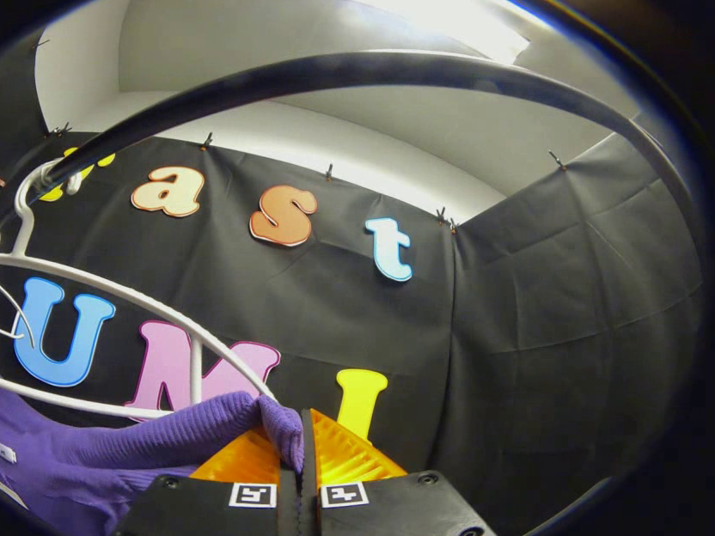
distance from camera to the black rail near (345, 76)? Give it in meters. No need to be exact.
0.07

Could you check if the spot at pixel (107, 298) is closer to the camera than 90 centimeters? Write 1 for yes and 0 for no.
1

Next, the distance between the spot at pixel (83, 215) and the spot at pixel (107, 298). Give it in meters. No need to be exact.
0.32

